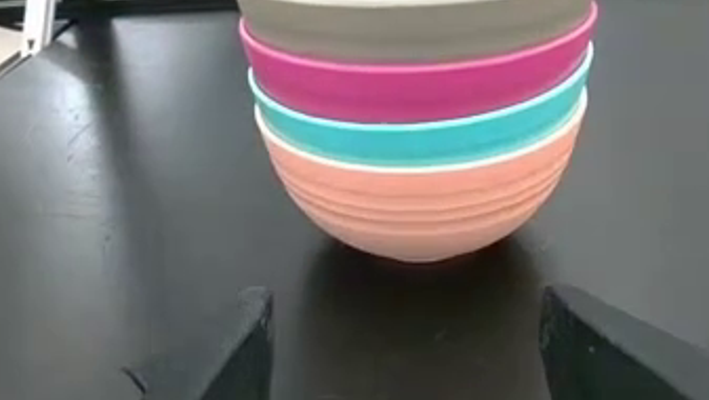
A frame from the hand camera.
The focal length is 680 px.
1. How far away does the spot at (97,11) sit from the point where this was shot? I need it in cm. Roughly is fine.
69 cm
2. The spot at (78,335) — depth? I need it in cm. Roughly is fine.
29 cm
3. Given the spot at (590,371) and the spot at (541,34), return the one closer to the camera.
The spot at (590,371)
